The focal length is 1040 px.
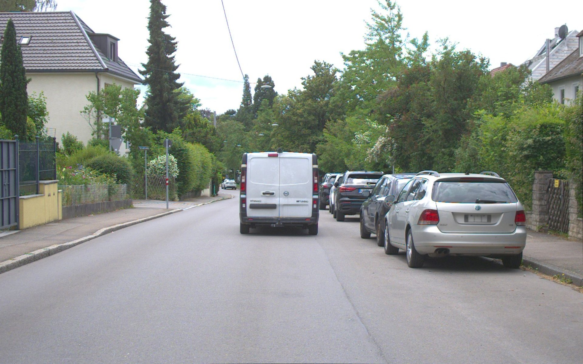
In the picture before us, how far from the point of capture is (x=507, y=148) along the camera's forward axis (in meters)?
26.2

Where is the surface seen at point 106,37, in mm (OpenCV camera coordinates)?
(-11159, -8557, 63478)

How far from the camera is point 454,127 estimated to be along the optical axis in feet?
116

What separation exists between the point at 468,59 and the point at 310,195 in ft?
46.6

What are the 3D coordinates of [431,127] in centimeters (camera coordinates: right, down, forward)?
(521, -186, 3809)

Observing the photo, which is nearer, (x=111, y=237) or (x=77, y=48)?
(x=111, y=237)

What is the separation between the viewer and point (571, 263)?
51.2 feet

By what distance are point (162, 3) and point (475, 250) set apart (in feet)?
216

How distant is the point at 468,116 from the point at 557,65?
28104mm

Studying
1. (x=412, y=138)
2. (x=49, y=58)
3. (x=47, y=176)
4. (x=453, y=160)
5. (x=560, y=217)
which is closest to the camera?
(x=560, y=217)

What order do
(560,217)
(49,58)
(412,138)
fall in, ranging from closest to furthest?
(560,217), (412,138), (49,58)

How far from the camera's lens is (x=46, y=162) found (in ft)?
93.9

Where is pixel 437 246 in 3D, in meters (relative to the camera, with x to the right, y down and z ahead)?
(2.16, 0.99, 15.22)

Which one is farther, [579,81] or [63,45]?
[63,45]

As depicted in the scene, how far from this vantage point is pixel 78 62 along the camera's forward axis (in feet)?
199

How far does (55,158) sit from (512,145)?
40.4 ft

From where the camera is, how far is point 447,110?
1403 inches

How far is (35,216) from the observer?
986 inches

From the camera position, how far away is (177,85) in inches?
3022

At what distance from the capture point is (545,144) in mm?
23379

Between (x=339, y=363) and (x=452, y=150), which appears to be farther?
(x=452, y=150)

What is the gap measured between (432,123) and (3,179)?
54.1 ft

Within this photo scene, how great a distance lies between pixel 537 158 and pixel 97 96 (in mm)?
40645
